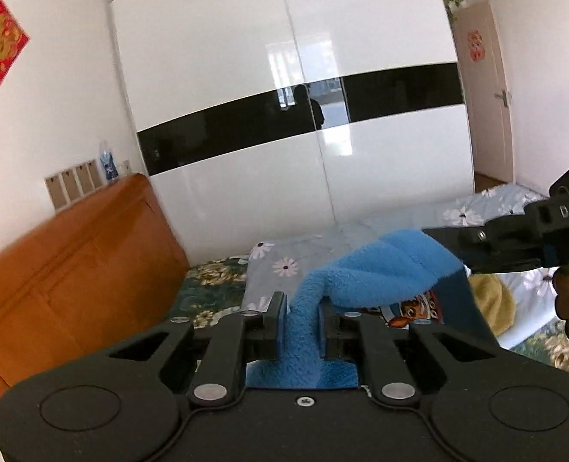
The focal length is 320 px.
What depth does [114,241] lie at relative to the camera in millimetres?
1195

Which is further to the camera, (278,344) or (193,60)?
(193,60)

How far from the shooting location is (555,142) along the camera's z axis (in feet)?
6.676

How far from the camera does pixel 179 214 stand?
192.2cm

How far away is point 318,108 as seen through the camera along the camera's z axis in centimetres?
178.3

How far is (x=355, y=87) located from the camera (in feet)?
5.717

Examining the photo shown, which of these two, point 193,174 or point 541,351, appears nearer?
point 541,351

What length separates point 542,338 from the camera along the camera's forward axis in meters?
0.700

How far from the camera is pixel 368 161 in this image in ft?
6.202

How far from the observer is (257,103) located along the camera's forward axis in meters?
1.762

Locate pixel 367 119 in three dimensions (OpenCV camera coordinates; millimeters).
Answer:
(490, -663, 1809)

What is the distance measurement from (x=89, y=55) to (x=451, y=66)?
7.055ft

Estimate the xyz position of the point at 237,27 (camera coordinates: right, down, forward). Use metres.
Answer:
(-0.287, -1.158, 1.582)

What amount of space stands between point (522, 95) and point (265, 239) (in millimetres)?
2714

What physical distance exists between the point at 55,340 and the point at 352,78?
6.178 ft

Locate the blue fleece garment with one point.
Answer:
(371, 273)

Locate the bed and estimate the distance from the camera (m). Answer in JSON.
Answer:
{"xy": [225, 277], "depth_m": 1.611}

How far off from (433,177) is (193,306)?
163.9 centimetres

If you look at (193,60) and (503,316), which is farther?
(193,60)
